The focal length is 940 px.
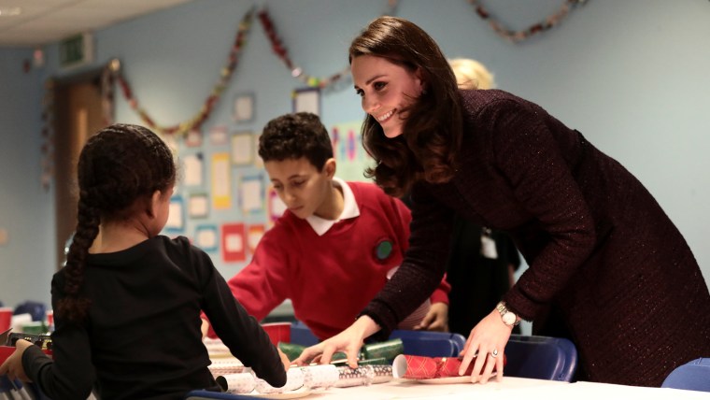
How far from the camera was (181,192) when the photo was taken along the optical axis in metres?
7.22

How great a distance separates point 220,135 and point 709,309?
5.19 m

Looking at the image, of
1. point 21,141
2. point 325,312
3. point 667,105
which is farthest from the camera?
point 21,141

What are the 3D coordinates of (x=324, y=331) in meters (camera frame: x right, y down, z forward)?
(-0.09, 0.37, 2.62)

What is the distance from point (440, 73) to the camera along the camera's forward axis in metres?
1.84

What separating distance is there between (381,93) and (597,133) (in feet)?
8.84

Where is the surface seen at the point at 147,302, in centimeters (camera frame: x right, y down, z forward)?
(-33, 16, 150)

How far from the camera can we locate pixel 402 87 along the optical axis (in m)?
1.88

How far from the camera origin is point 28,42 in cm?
845

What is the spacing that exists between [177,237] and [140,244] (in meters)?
0.08

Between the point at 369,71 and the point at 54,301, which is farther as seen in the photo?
the point at 369,71

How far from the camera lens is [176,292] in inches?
59.6

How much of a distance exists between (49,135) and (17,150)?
0.33 metres

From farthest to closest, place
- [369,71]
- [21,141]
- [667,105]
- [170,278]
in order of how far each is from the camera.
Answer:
[21,141]
[667,105]
[369,71]
[170,278]

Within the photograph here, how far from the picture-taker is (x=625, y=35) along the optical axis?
4227 mm

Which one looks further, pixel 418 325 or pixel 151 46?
pixel 151 46

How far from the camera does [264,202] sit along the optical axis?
253 inches

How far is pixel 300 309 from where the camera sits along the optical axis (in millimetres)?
2627

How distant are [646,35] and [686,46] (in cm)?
21

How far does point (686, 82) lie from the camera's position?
3.99 meters

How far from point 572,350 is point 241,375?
724 millimetres

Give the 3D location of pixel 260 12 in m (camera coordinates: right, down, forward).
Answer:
(-0.65, -1.29, 6.44)
